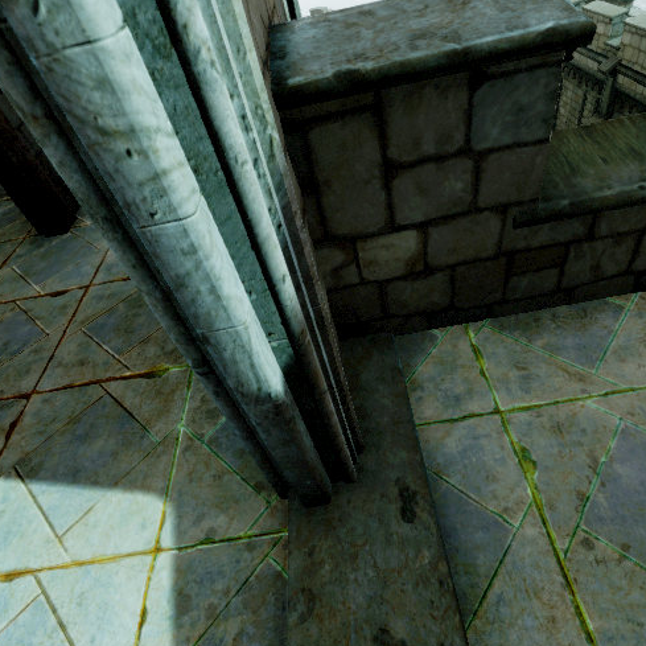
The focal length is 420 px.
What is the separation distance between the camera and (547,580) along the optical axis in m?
1.74

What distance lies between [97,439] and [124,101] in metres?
2.50

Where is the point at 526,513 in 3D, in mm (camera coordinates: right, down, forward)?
(938, 871, 1923)

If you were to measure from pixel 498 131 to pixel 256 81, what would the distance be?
135cm

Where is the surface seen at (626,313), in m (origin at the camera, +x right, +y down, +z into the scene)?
(1.90, -0.06, 2.55)

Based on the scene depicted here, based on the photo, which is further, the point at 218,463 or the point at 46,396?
the point at 46,396

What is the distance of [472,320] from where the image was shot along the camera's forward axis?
2744 millimetres

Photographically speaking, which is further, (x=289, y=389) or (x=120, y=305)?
(x=120, y=305)

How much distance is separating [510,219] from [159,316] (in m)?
1.84

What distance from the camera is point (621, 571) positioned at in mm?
1701

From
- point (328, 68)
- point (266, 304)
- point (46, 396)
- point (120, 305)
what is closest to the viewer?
point (266, 304)

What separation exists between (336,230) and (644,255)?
186 centimetres

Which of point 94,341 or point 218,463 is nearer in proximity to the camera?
point 218,463

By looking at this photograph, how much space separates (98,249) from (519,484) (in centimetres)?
435

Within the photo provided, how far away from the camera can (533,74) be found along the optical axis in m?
1.71

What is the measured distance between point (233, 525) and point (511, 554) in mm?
1321

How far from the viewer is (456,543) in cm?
190

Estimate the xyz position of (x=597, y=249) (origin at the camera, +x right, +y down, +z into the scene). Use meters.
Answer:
(1.61, -0.43, 2.38)

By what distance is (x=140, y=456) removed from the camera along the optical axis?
258cm

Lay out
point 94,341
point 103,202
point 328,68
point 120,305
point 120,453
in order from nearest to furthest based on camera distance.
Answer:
point 103,202, point 328,68, point 120,453, point 94,341, point 120,305

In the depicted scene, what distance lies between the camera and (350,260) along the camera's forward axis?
2.33m

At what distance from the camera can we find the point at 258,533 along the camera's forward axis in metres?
2.13

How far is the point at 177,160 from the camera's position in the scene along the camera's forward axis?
0.90m
